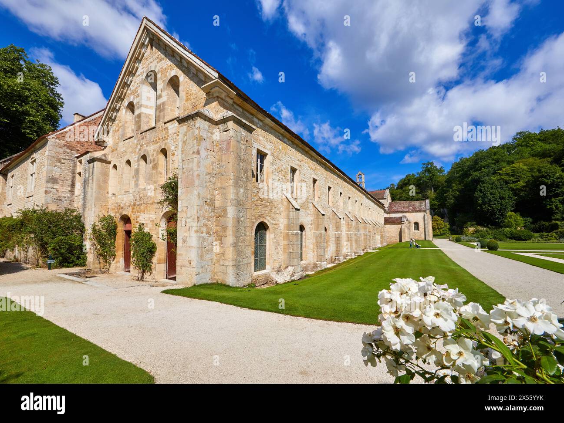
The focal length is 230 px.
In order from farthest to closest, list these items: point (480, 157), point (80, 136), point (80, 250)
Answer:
1. point (480, 157)
2. point (80, 136)
3. point (80, 250)

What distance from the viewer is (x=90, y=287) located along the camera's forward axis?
948cm

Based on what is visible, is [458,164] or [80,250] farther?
[458,164]

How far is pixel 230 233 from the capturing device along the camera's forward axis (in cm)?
924

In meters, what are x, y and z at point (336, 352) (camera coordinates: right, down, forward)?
(1.00, 2.60, 4.29)

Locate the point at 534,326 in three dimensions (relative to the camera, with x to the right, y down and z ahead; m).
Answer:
(1.32, 0.60, 1.21)

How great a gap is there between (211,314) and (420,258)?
1833 centimetres

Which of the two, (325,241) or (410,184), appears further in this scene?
(410,184)

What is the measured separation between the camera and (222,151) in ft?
32.2

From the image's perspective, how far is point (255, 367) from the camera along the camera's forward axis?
379 centimetres

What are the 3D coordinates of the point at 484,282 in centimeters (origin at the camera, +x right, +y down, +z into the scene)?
(858, 299, 985)

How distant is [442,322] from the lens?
4.21 ft

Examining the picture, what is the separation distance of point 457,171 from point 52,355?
79.3m

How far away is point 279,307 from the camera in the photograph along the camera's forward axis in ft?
22.4

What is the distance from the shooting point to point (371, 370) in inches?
147

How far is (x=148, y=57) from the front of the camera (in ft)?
42.5

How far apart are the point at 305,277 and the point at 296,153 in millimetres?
7819

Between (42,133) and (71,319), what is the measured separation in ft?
96.7

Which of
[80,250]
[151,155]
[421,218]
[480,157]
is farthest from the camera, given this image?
[480,157]

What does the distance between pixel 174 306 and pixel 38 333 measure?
111 inches

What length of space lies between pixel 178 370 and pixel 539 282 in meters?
13.4

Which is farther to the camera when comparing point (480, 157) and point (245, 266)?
point (480, 157)

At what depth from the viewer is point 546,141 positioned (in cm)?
5638
